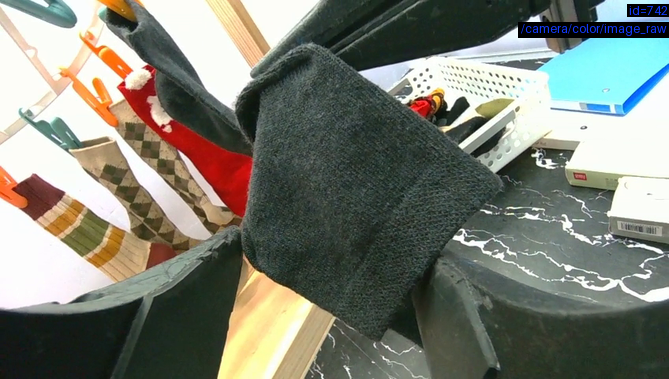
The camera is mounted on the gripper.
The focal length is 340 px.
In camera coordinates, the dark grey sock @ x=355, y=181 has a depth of 10.2 cm.
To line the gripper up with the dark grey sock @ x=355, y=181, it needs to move 1.0 cm to the right.
